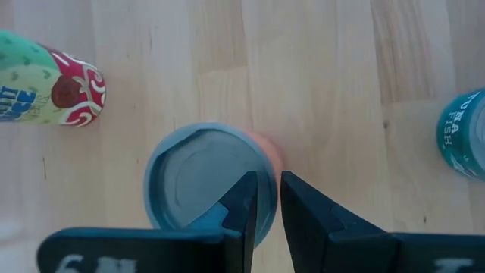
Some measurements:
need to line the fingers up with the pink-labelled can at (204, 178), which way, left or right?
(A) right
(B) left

B

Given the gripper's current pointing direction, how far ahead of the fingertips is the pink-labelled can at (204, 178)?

9 millimeters

